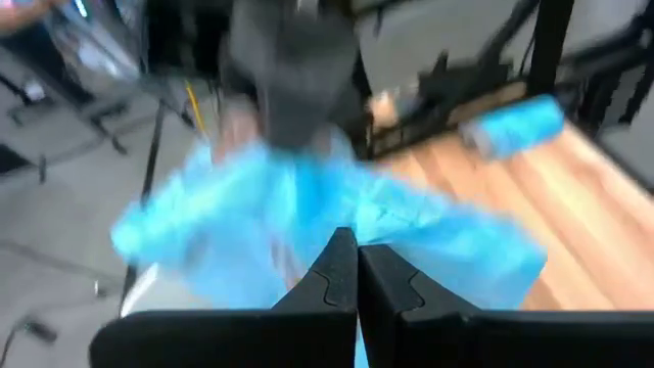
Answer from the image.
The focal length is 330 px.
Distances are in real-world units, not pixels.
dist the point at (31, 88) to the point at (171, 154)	226 cm.
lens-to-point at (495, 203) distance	54 cm.
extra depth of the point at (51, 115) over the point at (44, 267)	132 cm.
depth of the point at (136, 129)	268 cm.
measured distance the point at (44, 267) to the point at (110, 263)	54 cm.
